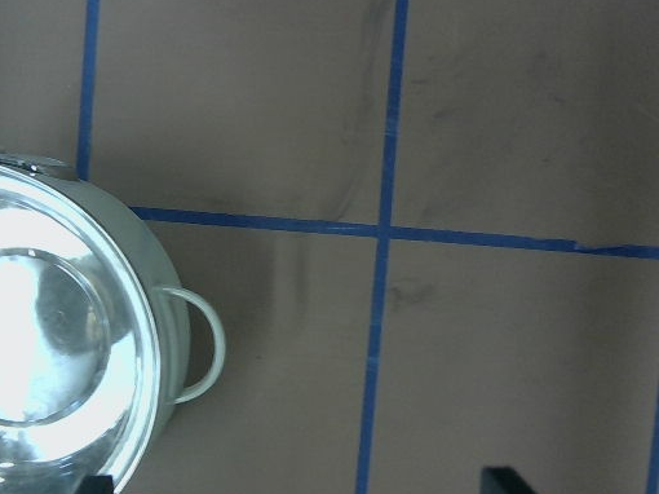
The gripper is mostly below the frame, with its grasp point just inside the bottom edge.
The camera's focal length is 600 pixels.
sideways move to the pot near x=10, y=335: left 18.4 centimetres
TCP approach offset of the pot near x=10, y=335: 26.9 centimetres
